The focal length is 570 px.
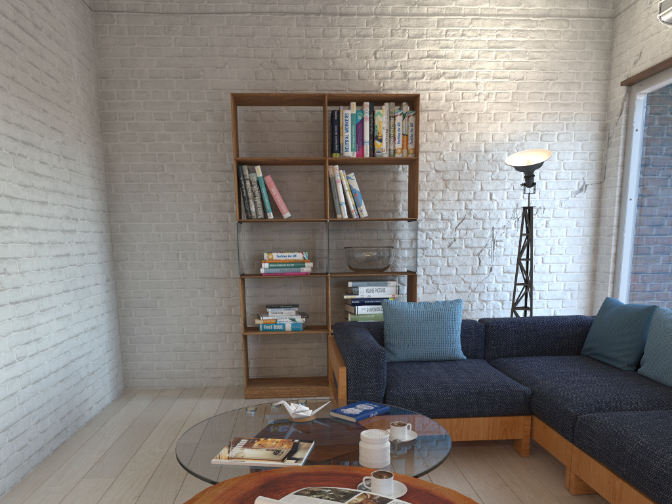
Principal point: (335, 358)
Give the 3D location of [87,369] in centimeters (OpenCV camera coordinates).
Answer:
(-168, 8, 386)

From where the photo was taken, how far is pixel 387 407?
259cm

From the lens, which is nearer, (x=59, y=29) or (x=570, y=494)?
(x=570, y=494)

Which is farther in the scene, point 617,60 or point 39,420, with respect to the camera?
point 617,60

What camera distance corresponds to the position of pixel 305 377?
4.71m

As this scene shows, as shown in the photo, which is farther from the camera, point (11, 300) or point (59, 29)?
point (59, 29)

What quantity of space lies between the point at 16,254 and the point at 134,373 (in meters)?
1.88

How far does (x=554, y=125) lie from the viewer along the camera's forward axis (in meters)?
4.52

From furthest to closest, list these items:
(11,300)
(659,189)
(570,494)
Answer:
(659,189), (11,300), (570,494)

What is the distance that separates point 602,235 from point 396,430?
11.0ft

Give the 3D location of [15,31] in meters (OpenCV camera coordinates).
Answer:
(-1.67, -1.70, 2.98)

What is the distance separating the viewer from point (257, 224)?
452cm

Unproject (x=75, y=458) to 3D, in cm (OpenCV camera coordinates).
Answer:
(-146, 56, 320)

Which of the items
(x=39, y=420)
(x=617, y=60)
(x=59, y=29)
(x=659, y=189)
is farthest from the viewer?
(x=617, y=60)

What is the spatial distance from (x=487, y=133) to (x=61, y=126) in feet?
10.1

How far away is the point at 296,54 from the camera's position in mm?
4290

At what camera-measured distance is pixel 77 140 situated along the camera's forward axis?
378 centimetres

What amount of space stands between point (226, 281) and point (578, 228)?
2.91 metres

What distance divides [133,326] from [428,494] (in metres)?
3.57

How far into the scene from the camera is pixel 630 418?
2425 mm

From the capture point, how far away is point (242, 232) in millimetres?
4464

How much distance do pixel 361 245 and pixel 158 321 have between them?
1746 mm

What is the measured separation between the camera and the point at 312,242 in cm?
457
